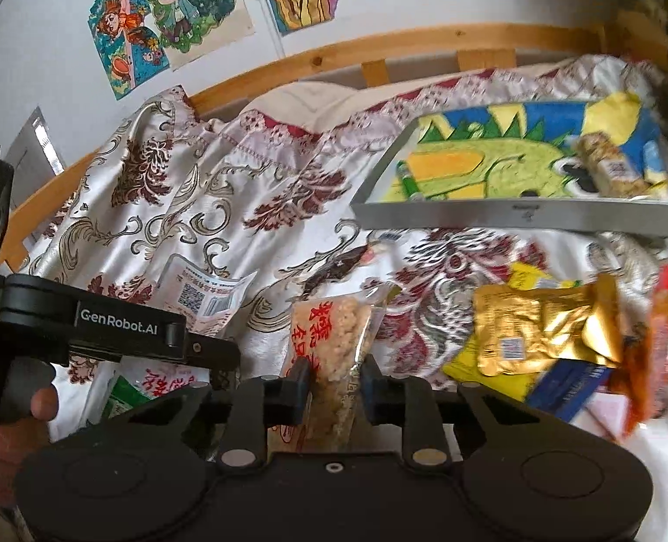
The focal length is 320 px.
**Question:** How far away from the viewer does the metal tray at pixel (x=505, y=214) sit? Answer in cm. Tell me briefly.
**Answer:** Roughly 25.0 cm.

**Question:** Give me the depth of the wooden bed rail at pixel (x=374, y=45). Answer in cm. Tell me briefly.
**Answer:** Roughly 52.1 cm.

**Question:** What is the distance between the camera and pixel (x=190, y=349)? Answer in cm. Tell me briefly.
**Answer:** Somewhere near 14.4 cm.

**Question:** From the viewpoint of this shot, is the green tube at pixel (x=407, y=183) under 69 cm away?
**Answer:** yes

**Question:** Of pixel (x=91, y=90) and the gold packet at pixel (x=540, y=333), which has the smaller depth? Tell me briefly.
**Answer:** The gold packet at pixel (x=540, y=333), by the look of it.

